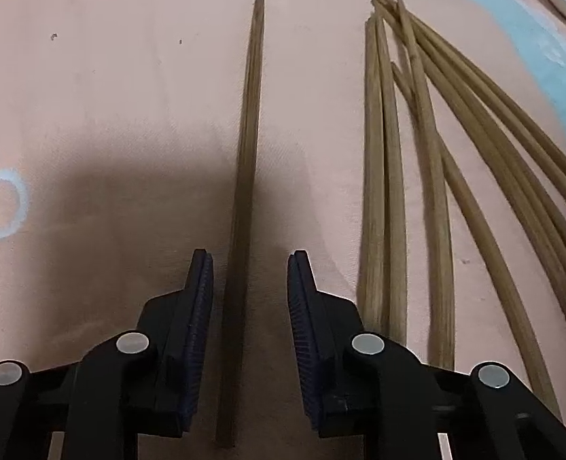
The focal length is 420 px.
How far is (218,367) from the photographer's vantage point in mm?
118

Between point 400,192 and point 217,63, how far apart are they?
10.1 cm

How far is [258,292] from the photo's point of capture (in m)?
0.133

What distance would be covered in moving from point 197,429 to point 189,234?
2.49 inches

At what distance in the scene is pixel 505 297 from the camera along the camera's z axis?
151 millimetres

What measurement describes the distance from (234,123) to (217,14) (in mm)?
82

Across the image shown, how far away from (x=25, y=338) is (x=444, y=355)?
0.134m

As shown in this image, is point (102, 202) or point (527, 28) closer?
point (102, 202)

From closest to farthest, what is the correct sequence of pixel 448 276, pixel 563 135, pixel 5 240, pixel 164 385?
pixel 164 385 → pixel 5 240 → pixel 448 276 → pixel 563 135

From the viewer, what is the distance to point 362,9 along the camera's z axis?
240 mm

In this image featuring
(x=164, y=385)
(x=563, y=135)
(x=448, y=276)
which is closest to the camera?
(x=164, y=385)

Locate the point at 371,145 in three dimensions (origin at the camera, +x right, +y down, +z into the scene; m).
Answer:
(0.038, -0.035, 0.174)

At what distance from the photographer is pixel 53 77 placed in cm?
15.5

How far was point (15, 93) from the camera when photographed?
5.77 inches

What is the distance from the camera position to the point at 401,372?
75 millimetres

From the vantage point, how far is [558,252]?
0.169 metres

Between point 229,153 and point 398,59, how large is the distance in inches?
4.93

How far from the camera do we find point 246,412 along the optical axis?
0.371 ft

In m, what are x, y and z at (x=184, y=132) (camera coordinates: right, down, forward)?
(-0.038, -0.037, 0.157)

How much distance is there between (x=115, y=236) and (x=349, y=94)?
12.6cm

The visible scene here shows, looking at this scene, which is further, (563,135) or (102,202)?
(563,135)

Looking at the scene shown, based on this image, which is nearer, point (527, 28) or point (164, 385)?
point (164, 385)

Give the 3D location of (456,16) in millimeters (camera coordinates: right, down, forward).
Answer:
(138, -156, 271)
